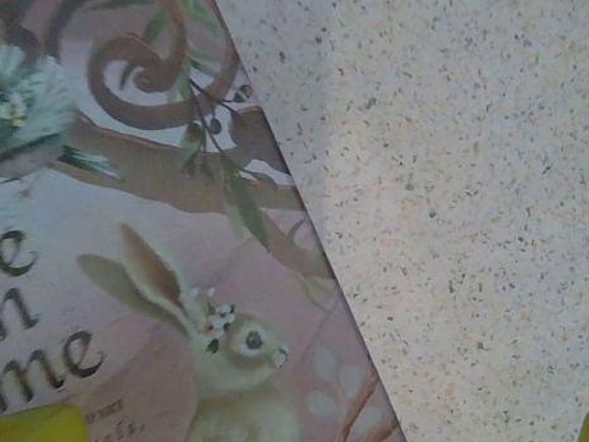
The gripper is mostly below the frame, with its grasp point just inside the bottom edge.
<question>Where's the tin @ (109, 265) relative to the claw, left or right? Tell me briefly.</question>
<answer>Going by the photo, left.</answer>
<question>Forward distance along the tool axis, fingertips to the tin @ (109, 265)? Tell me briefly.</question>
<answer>Around 3.7 cm to go.</answer>
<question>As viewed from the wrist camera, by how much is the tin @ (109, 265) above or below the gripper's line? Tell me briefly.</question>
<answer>Looks like 1.5 cm up.</answer>
